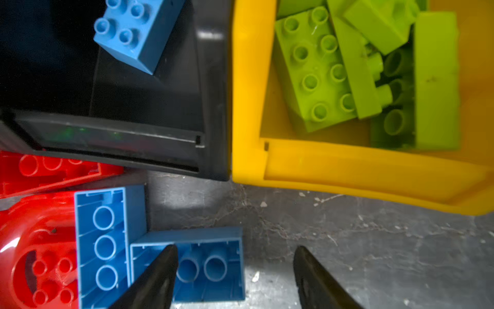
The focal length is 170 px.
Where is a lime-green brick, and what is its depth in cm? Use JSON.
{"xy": [306, 54], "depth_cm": 9.6}
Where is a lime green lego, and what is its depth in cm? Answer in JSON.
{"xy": [421, 125], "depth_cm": 8.1}
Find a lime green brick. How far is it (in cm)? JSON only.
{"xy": [383, 19], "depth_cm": 7.9}
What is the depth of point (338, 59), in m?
0.095
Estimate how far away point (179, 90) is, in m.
0.123
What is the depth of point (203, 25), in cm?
4.3
